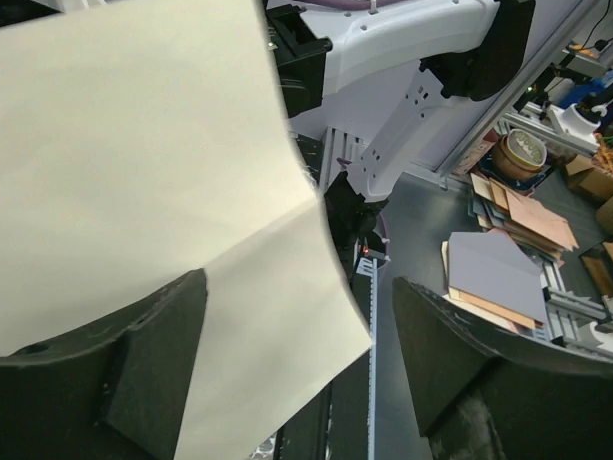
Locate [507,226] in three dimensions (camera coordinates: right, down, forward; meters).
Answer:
(0.438, -0.008, 0.847)

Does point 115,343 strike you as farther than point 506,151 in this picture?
No

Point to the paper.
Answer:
(134, 189)

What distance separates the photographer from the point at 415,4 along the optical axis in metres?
0.330

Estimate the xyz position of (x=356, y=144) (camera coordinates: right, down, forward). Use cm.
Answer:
(11.6, -19.8, 90.6)

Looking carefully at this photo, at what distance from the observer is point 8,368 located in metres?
0.052

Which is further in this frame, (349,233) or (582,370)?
(349,233)

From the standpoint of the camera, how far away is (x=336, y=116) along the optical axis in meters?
0.890

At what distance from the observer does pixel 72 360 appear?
0.066 m

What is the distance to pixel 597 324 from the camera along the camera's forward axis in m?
0.797

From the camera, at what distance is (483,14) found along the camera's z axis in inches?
13.58

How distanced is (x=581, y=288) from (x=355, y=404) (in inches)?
88.55

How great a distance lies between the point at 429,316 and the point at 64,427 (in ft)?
0.285

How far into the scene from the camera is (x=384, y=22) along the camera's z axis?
31.7 centimetres

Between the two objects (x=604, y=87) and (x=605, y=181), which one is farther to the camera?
(x=605, y=181)

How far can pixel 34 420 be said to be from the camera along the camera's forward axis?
0.058 m

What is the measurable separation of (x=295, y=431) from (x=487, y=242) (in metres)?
0.558

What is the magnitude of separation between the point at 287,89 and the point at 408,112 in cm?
23.2
